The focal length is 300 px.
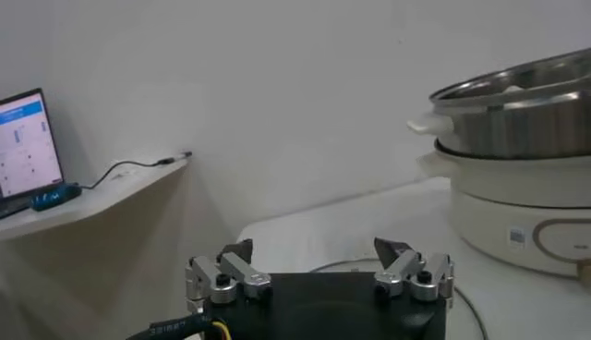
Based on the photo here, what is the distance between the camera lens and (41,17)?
0.720 meters

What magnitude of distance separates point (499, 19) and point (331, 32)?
35.5 cm

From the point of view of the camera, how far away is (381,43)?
666 millimetres

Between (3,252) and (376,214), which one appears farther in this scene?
(3,252)

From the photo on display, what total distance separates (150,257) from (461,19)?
97.2cm

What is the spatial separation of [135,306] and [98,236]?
23.3cm

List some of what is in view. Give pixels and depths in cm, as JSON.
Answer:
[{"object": "oval control panel", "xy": [564, 238], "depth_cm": 31.5}, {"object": "small square label", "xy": [515, 237], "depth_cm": 35.2}, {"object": "steamer", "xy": [517, 111], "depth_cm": 30.6}]

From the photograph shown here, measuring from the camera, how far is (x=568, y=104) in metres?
0.278

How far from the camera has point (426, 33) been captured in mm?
654

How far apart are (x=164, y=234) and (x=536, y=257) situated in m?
0.803

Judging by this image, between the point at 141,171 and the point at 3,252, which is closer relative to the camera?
the point at 141,171

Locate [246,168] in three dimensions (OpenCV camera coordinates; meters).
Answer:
(-0.131, -0.011, 0.762)

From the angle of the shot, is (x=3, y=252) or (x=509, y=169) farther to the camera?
(x=3, y=252)

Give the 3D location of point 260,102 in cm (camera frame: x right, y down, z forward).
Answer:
(-8.9, -16.7, 71.9)

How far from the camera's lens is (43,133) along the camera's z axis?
731mm

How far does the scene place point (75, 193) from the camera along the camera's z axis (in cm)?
58.2

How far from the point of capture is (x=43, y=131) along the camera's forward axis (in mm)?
731

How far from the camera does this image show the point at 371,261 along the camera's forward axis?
46.9cm
